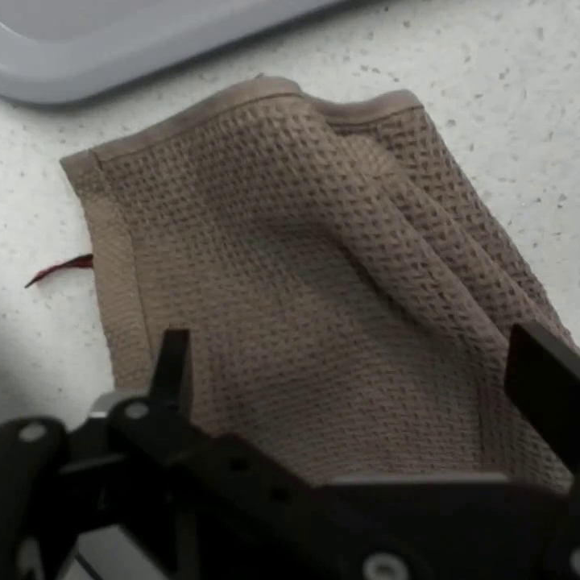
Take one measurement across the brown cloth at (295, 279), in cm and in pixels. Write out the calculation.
Real size ~ 16.8 cm
Endpoints: (96, 277), (539, 283)
Size in the image = sqrt((539 - 96)**2 + (283 - 277)**2) = 443 px
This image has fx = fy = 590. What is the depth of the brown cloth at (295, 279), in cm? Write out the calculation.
Distance from the camera = focal length * real size / size in the image = 590 * 16.8 / 443 = 22.4 cm
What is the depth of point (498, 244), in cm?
20.7
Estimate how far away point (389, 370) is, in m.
0.225
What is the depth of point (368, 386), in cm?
23.0
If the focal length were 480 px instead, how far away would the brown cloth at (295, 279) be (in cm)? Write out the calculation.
Distance from the camera = focal length * real size / size in the image = 480 * 16.8 / 443 = 18.2 cm
